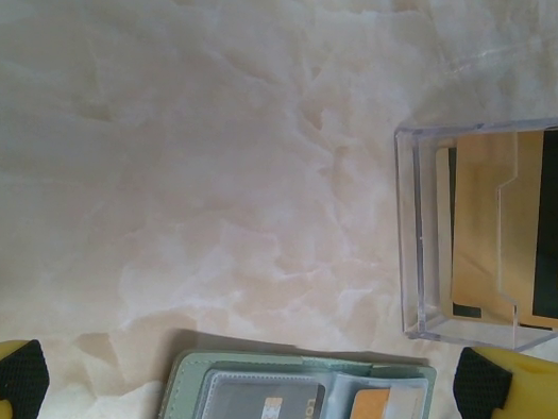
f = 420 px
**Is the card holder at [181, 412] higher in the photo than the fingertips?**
No

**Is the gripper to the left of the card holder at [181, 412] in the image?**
No

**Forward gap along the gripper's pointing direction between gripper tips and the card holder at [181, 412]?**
About 24 millimetres

